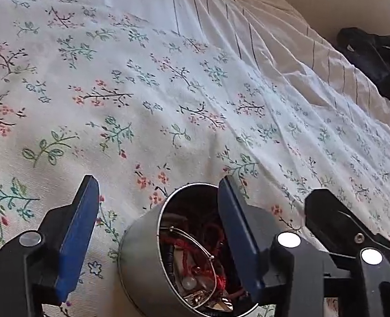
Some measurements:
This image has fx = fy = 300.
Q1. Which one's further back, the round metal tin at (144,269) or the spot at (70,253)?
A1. the round metal tin at (144,269)

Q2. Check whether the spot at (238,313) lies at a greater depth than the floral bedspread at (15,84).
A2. no

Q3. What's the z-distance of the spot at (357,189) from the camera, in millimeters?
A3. about 403 mm

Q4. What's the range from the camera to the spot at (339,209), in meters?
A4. about 0.149 m

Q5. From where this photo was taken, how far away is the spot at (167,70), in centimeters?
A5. about 36.8 cm

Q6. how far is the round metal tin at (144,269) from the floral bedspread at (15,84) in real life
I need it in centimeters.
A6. about 18.0 cm

